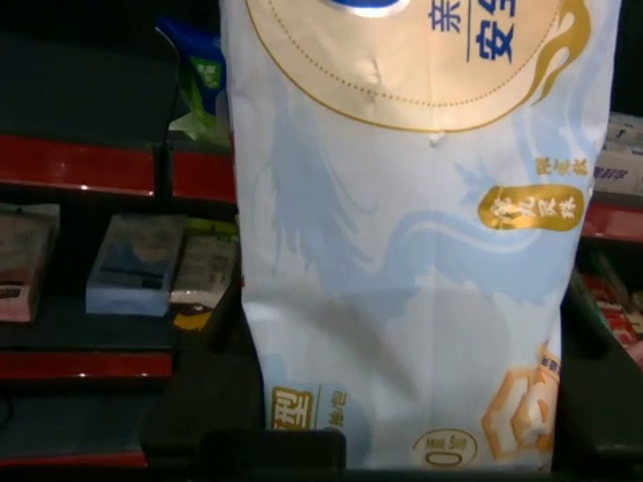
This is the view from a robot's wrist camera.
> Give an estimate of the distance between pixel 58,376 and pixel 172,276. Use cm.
21.5 cm
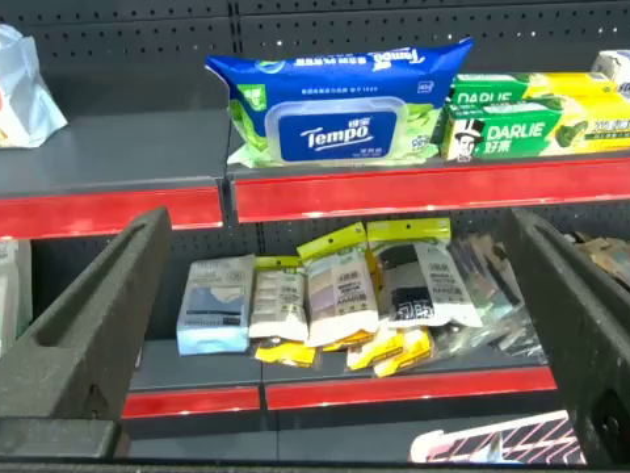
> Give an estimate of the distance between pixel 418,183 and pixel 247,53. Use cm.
37.1 cm
